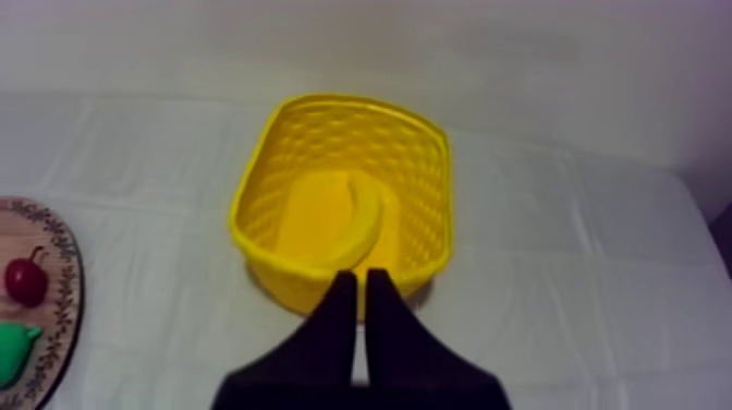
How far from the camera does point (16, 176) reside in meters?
0.412

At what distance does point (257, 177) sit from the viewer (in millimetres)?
364

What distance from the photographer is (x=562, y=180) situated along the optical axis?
55.3 centimetres

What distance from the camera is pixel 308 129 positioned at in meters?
0.437

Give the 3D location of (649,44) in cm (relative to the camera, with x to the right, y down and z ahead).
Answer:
(37.4, -22.4, 46.5)

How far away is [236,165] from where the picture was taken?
0.479 m

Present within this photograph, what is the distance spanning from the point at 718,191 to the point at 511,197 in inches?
21.42

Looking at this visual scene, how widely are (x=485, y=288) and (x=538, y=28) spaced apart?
32.1cm

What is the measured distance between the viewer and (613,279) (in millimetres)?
458

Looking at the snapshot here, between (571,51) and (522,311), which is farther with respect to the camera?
(571,51)

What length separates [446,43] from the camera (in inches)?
19.30

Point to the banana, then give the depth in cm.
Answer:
[360, 224], 43.3 cm

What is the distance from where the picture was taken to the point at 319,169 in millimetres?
474

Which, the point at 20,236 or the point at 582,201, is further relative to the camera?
the point at 582,201

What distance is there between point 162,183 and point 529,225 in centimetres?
43.8

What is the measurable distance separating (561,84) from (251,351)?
502mm

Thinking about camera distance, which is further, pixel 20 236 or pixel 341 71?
pixel 341 71

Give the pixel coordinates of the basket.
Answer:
[257,234]

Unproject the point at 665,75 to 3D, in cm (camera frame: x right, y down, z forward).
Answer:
(42.3, -19.3, 49.9)
